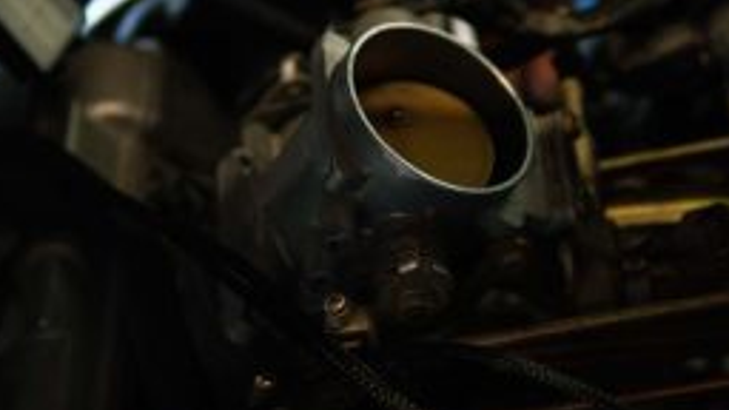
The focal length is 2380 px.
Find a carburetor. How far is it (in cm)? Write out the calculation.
Pixel: (391, 172)
Edge pixels: (220, 217), (570, 126)
Size in the image = √((570 - 220)² + (217 - 126)²) = 362 px
True size ≈ 9.5 cm
Distance = focal length · true size / size in the image = 2380 · 9.5 / 362 = 62.5 cm
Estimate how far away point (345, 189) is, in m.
0.62
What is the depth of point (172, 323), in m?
0.68
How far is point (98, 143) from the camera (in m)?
0.74
